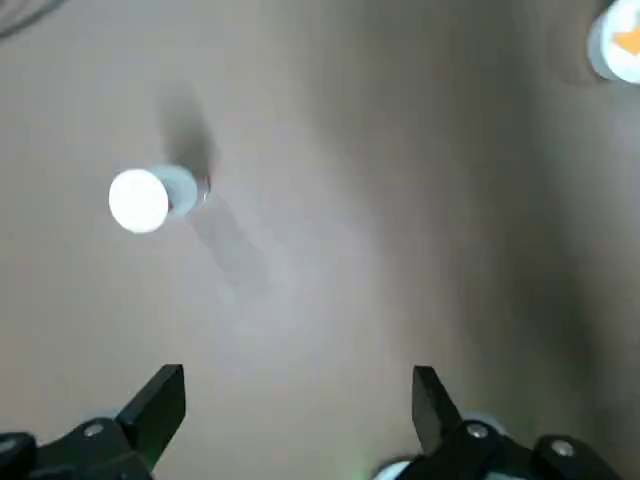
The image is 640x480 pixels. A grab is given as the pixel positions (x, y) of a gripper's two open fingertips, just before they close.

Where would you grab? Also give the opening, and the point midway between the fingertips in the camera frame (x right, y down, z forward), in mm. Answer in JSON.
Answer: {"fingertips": [[136, 160], [164, 233]], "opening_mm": 83, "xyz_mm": [-186, -52, 420]}

